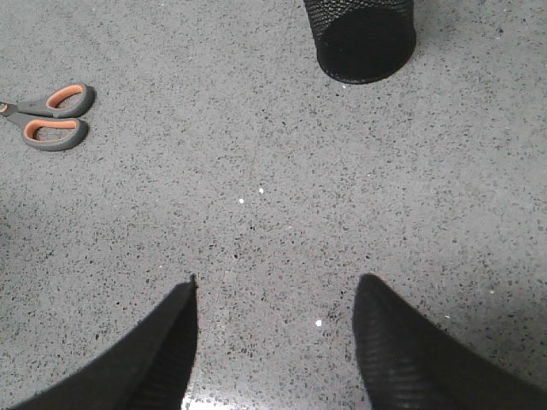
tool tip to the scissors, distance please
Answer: About 43.3cm
